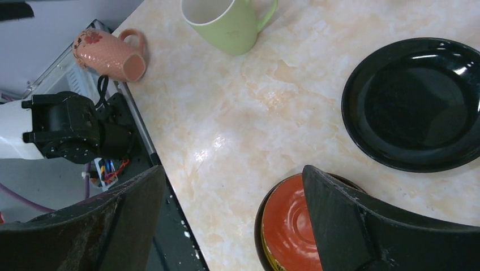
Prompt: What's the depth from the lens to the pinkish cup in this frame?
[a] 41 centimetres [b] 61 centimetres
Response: a

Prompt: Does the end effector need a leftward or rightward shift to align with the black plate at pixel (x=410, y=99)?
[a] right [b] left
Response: a

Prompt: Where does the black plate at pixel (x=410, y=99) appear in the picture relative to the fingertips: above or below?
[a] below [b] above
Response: b

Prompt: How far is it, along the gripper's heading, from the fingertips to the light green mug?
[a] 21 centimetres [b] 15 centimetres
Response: a

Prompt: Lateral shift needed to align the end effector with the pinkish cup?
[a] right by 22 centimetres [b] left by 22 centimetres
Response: b

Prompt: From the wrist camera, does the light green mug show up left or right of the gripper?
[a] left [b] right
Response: a

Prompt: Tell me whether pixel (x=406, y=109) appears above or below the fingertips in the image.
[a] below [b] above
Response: b

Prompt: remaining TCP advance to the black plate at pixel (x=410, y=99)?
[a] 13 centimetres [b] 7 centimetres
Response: a

